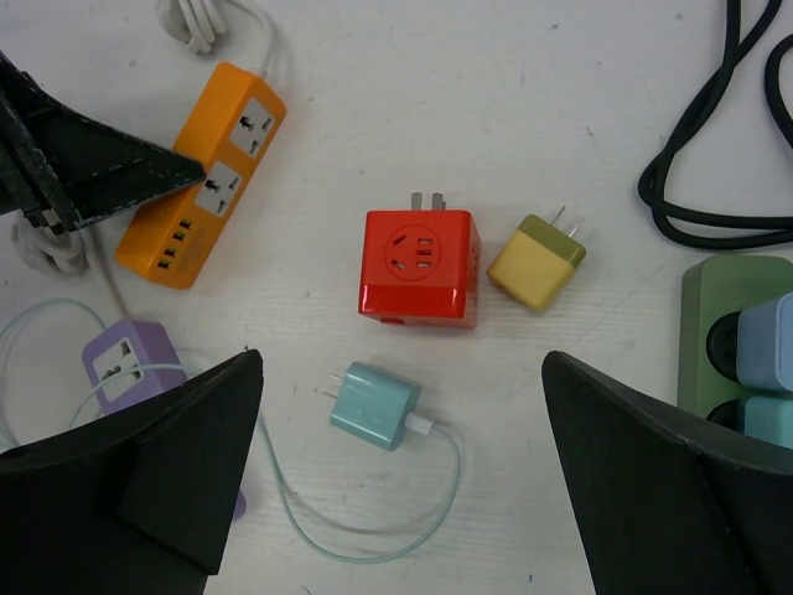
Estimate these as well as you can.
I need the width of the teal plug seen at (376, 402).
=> 4.5 cm.
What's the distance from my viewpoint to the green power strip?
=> 24.9 cm.
